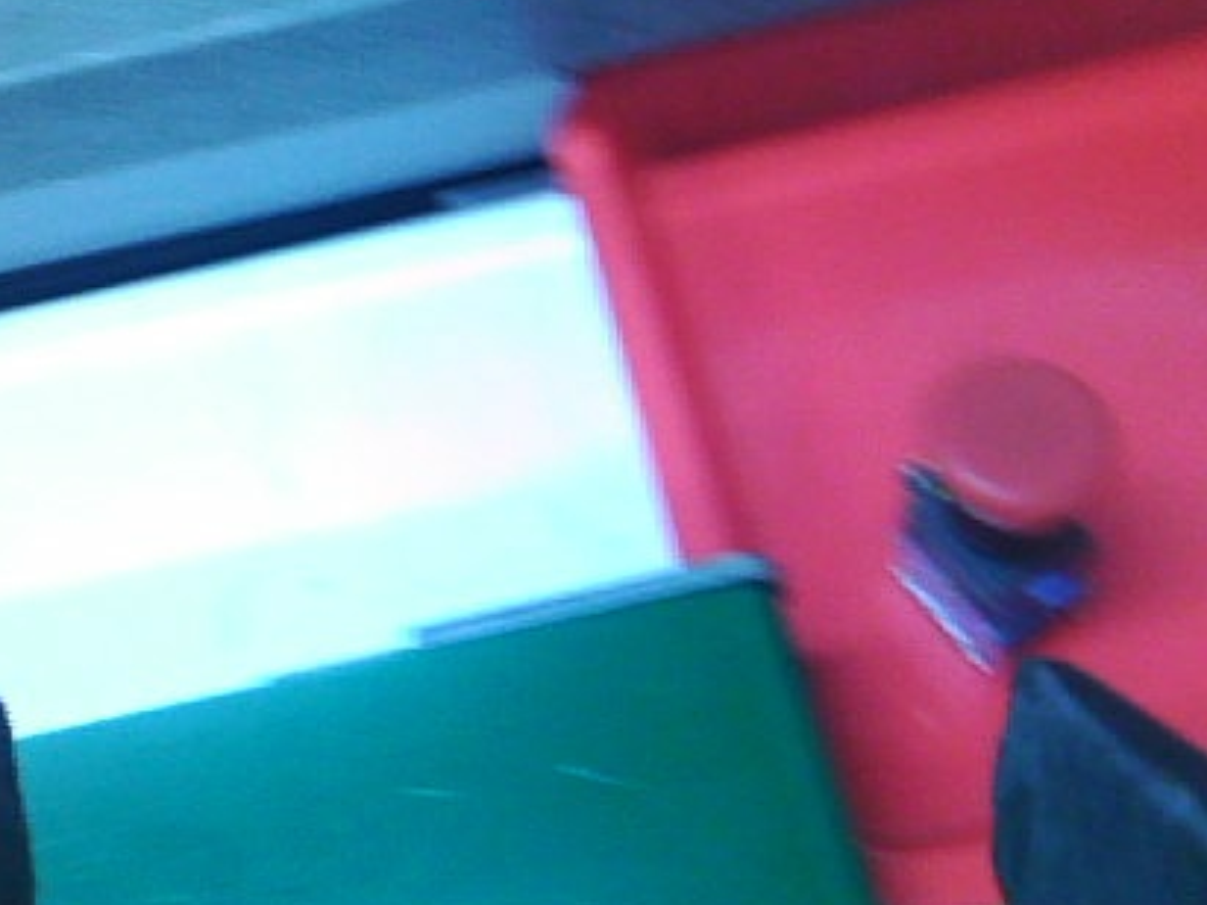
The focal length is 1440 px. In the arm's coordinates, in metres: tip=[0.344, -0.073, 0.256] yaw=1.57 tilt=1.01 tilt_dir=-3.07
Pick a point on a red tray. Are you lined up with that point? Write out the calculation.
Red tray: pixel (1146, 166)
Going straight down, the gripper lands: below the picture
Gap right in the picture ≈ 0.161 m
Gap up in the picture ≈ 0.264 m
Picture right, in the arm's axes = (cos(yaw), sin(yaw)) = (cos(1.57), sin(1.57)) = (0.001, 1.000)
Picture up, in the arm's axes = (-sin(yaw), cos(yaw)) = (-1.000, 0.001)
Move = gap right · picture right + gap up · picture up = 0.161 · (0.001, 1.000) + 0.264 · (-1.000, 0.001) = (-0.264, 0.161) m
Target = tip + move = (0.344, -0.073) + (-0.264, 0.161) = (0.080, 0.088) m
Distance to move = √((-0.264)² + 0.161²) = 0.309 m
Lined up (within 0.02 m)? 0.309 ≥ 0.02, so no
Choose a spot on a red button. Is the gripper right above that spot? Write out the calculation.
Red button: pixel (1017, 430)
Going straight down, the gripper lands: below the picture
Gap right in the picture ≈ 0.086 m
Gap up in the picture ≈ 0.129 m
Picture right, in the arm's axes = (cos(yaw), sin(yaw)) = (cos(1.57), sin(1.57)) = (0.001, 1.000)
Picture up, in the arm's axes = (-sin(yaw), cos(yaw)) = (-1.000, 0.001)
Move = gap right · picture right + gap up · picture up = 0.086 · (0.001, 1.000) + 0.129 · (-1.000, 0.001) = (-0.129, 0.086) m
Target = tip + move = (0.344, -0.073) + (-0.129, 0.086) = (0.215, 0.013) m
Distance to move = √((-0.129)² + 0.086²) = 0.155 m
Lined up (within 0.02 m)? 0.155 ≥ 0.02, so no
